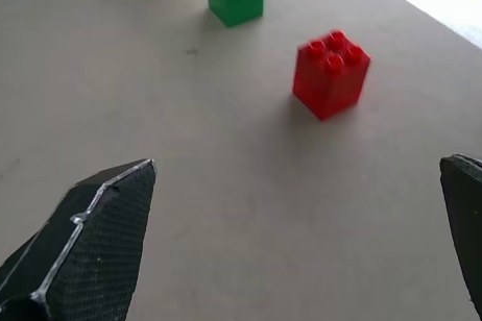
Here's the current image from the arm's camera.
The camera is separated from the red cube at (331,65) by 219 mm.
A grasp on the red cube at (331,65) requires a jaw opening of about 47 mm.
